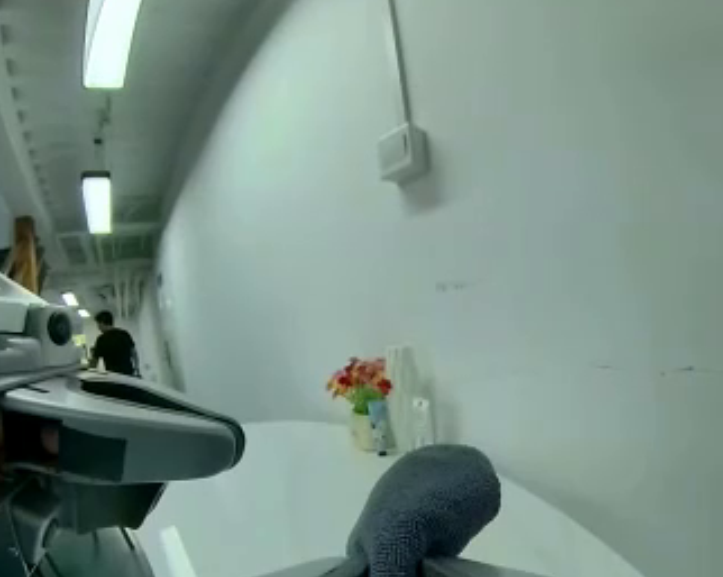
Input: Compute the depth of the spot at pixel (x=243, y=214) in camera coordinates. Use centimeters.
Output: 141.9 centimeters.
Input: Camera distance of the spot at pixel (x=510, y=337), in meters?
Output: 0.503 meters.
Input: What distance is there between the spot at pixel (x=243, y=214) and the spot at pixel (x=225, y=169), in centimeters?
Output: 35.6 centimeters.
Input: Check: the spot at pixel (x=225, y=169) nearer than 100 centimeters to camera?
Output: No.
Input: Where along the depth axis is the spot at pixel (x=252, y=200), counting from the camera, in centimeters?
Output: 134.1 centimeters.
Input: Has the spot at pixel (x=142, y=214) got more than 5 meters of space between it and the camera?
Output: No.
